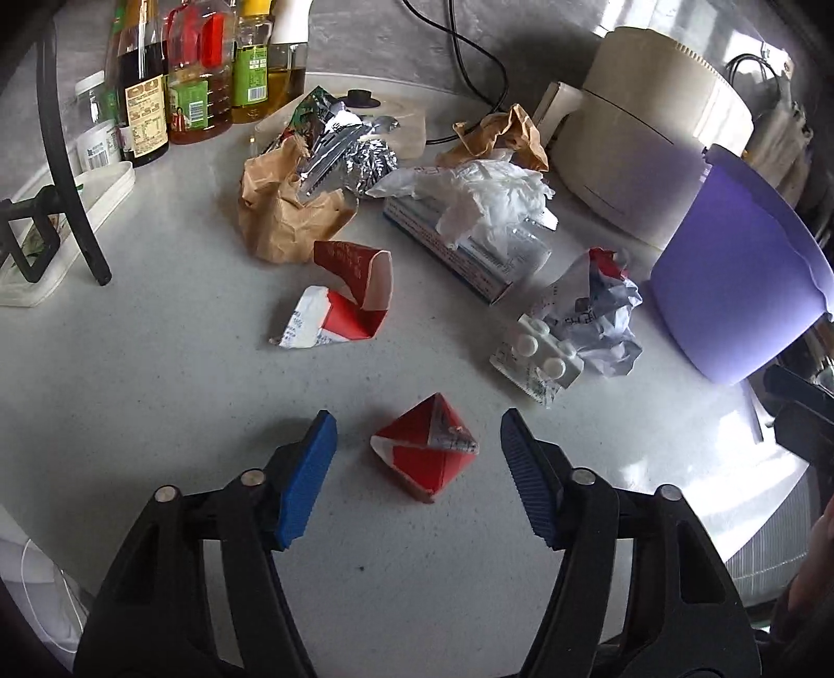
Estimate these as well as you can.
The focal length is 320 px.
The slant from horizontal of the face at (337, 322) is 39°.
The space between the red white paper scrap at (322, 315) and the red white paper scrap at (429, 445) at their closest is 0.044 meters.
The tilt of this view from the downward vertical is 37°.
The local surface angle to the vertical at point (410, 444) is 70°.
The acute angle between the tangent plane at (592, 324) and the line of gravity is 41°.
